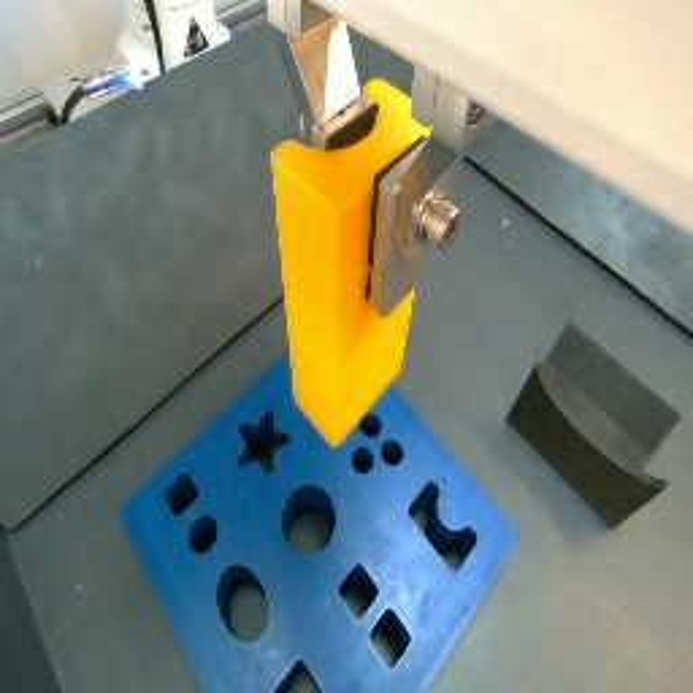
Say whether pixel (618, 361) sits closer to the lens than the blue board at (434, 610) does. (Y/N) N
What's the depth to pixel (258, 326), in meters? 0.483 m
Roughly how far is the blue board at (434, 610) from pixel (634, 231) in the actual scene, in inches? 17.2 in
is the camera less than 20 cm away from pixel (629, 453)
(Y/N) N
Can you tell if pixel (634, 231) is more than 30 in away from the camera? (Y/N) N
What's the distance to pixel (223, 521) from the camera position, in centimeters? 33.5 cm
